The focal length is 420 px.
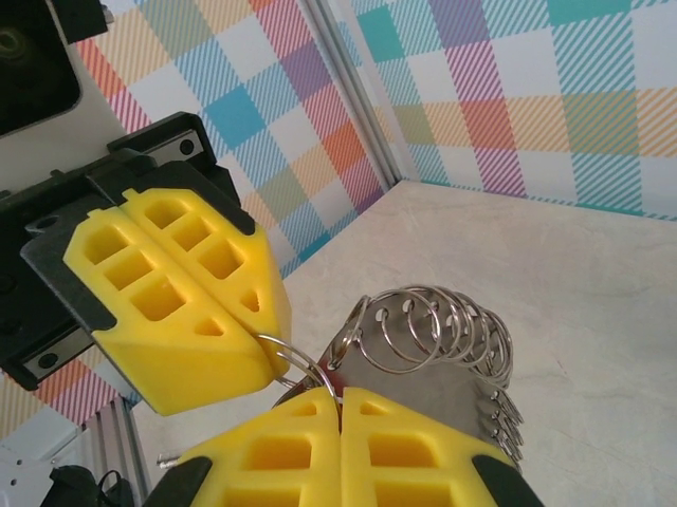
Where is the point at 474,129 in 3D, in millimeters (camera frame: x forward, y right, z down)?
(701, 238, -213)

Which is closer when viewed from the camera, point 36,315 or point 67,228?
point 67,228

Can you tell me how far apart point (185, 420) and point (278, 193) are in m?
0.449

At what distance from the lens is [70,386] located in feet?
2.375

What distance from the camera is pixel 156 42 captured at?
0.665m

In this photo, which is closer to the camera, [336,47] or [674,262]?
[674,262]

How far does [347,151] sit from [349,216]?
0.476 feet

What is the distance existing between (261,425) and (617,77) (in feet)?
1.914

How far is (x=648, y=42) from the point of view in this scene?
1.434ft

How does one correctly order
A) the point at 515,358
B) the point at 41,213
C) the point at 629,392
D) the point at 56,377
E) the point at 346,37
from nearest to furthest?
the point at 41,213 → the point at 629,392 → the point at 515,358 → the point at 56,377 → the point at 346,37

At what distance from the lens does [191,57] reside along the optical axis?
2.289 ft

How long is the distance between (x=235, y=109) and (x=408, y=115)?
0.330 meters

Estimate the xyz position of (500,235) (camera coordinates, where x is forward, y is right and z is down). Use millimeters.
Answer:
(643, 259, -31)

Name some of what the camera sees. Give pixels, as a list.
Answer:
- keyring (434, 396)

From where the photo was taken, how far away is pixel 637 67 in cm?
45.8

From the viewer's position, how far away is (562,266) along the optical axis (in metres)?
0.540

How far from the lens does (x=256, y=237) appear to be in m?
0.115

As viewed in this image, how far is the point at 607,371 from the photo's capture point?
0.413 m
